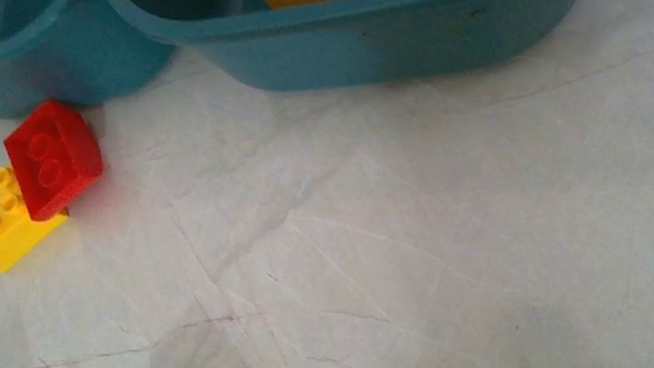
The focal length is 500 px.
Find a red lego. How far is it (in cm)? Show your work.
Position in the image: (55, 153)
Edge pixels: (19, 186), (87, 125)
Span in pixels = sqrt((87 - 19)**2 + (186 - 125)**2) = 91 px
Physical span ~ 4.1 cm
Depth = focal length * physical span / span in pixels = 500 * 4.1 / 91 = 22.5 cm
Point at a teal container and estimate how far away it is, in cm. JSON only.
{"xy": [4, 45], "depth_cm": 17.7}
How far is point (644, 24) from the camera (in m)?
0.161
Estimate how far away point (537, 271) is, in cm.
15.6
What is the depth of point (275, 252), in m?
0.192
